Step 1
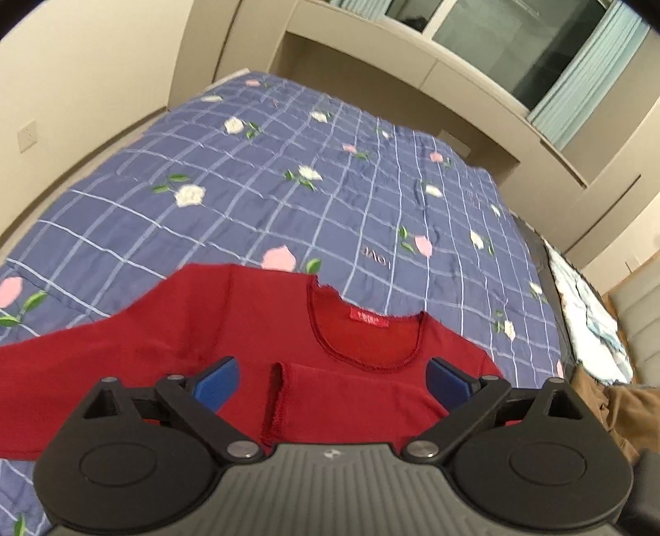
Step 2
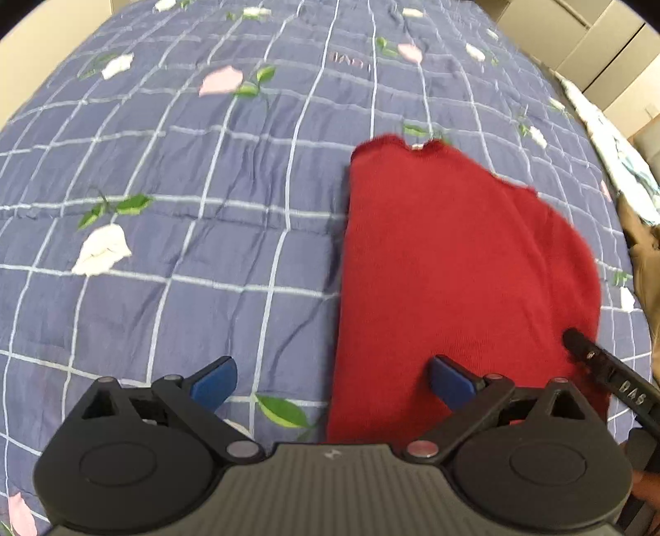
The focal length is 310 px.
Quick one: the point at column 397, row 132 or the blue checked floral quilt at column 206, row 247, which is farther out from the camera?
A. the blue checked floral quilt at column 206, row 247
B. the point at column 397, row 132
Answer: B
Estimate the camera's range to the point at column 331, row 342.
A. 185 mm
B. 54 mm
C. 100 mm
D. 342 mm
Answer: A
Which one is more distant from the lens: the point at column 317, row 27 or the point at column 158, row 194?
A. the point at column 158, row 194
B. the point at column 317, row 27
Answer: B
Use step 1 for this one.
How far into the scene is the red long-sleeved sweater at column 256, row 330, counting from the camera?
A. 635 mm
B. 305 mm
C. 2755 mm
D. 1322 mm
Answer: B
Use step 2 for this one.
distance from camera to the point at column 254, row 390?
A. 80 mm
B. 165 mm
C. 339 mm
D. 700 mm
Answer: B
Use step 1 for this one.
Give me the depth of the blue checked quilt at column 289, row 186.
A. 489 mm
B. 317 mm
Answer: A
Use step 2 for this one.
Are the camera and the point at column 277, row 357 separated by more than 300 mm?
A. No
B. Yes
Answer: A
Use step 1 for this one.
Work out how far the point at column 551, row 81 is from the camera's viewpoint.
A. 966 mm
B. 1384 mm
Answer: B
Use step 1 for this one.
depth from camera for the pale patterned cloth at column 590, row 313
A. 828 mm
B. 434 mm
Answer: A
